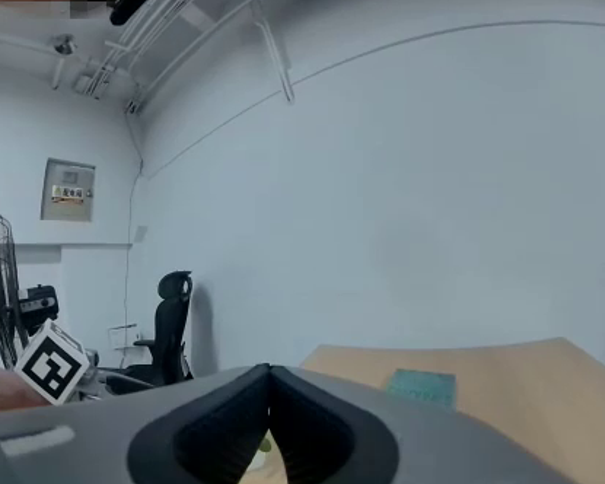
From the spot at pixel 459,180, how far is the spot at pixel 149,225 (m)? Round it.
approx. 2.15 m
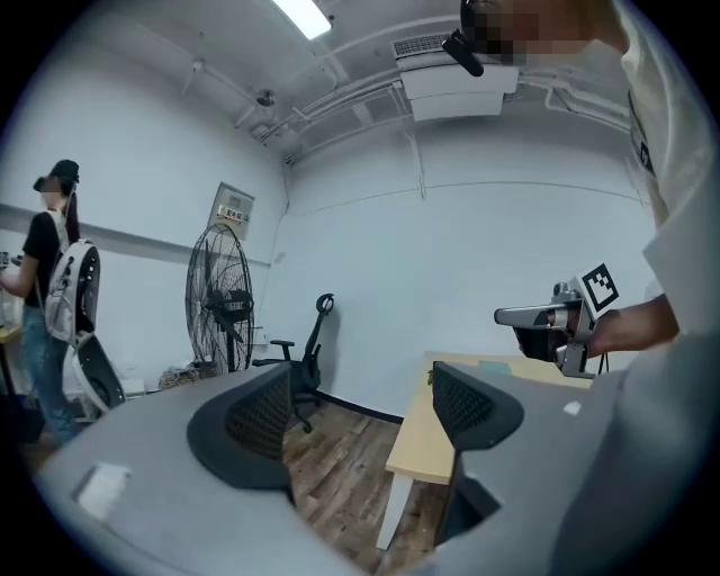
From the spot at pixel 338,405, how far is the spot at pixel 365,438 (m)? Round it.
approx. 0.50 m
